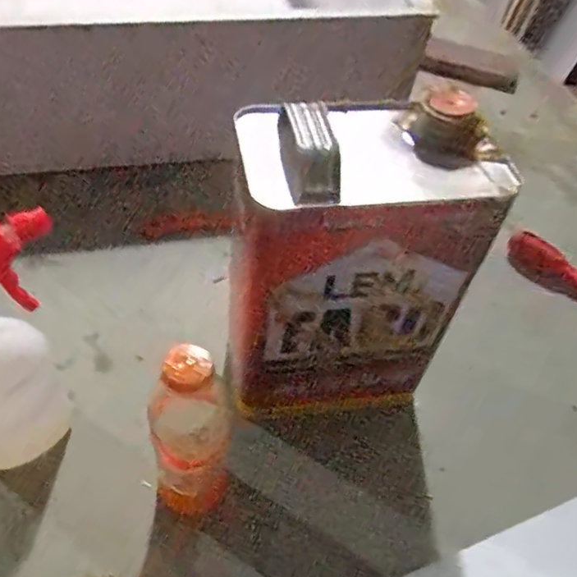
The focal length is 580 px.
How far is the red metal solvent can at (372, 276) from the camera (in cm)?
46.0
